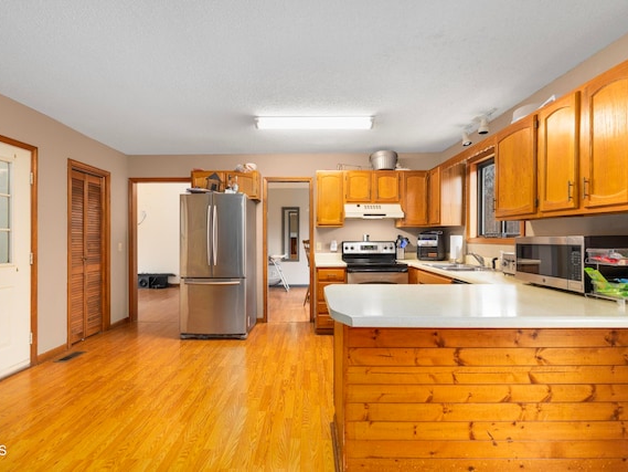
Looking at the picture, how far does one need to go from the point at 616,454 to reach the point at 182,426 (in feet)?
7.32

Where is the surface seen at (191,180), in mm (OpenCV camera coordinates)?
(-1670, -748, 4453)

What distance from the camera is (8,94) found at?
2676 millimetres

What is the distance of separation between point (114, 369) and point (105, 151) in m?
2.75

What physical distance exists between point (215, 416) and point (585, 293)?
2320 millimetres

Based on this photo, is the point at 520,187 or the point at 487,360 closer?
the point at 487,360

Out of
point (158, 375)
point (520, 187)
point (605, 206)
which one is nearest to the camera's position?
point (605, 206)

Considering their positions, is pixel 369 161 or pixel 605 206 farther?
pixel 369 161

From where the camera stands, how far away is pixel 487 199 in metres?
3.84

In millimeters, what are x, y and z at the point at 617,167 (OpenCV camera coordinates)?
(1432, -323, 1630)

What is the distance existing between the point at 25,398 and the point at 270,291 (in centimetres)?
500

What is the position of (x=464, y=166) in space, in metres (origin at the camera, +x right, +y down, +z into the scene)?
(1.77, -0.82, 4.01)

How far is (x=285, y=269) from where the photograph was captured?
7.83 metres

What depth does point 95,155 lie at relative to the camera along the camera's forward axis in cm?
399

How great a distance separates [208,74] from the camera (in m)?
2.43

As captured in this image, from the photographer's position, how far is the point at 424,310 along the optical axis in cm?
144

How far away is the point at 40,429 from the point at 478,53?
12.1 feet

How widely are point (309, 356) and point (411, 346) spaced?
2.07 meters

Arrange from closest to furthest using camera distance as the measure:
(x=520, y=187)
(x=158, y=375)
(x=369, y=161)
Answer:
1. (x=520, y=187)
2. (x=158, y=375)
3. (x=369, y=161)

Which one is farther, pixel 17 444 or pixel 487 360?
pixel 17 444

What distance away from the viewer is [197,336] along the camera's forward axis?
12.8 ft

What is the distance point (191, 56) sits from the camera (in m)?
2.19

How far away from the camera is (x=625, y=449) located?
1.47m
